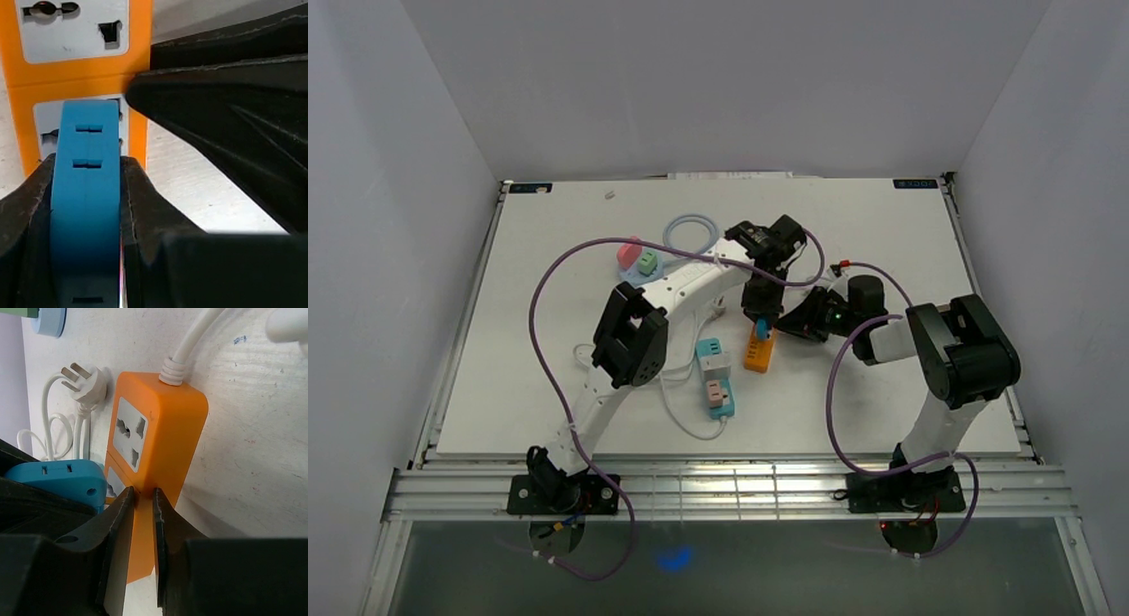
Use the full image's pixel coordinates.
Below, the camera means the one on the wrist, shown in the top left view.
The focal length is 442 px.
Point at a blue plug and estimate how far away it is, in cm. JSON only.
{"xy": [86, 213], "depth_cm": 9.4}
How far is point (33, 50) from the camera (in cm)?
13.9
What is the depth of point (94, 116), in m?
0.124
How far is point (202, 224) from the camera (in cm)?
26.4
